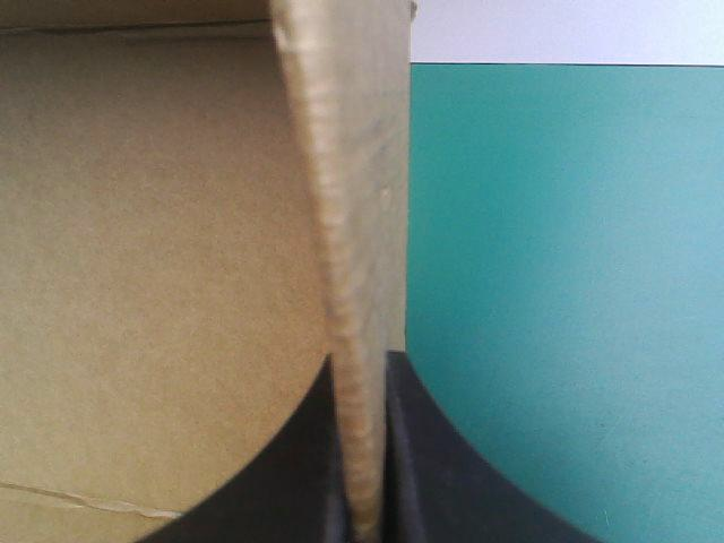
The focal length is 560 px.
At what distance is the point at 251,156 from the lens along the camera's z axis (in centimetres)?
18.2

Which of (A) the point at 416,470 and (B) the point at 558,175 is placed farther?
(B) the point at 558,175

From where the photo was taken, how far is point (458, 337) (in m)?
0.45

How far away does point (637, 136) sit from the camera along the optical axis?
18.53 inches

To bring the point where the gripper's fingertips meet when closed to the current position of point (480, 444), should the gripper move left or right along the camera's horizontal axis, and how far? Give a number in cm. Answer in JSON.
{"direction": "right", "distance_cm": 8.5}

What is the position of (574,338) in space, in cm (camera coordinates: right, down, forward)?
(15.7, 6.9, 41.4)

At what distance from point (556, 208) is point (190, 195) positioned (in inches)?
14.03

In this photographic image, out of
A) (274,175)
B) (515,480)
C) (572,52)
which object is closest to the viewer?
(274,175)

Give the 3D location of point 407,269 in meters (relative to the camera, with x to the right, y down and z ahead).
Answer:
(0.042, 0.022, 0.498)

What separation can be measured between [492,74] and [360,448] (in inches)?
21.19

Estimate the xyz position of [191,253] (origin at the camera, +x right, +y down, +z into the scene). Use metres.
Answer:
(-0.058, 0.003, 0.193)

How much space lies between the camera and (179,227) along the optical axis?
19.3 centimetres

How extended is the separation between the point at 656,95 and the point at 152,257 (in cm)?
45.2

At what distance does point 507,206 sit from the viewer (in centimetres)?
48.9

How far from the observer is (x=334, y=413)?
91 millimetres

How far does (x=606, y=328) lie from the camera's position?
408mm

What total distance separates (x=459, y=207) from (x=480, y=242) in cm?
4.3

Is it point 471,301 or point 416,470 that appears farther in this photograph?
point 471,301

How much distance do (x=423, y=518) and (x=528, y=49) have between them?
568 millimetres

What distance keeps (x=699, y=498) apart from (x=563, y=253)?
0.612 feet

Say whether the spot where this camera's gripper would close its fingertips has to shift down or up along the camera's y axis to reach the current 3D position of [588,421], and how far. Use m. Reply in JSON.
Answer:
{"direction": "down", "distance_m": 0.089}

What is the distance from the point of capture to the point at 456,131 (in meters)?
0.55

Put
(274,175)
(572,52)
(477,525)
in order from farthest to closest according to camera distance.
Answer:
(572,52)
(274,175)
(477,525)

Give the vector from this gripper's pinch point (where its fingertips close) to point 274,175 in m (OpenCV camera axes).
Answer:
(-0.029, -0.055, 0.059)

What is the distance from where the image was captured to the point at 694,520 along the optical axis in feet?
1.11

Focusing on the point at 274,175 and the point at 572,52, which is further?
the point at 572,52

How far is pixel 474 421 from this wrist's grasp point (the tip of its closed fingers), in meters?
0.32
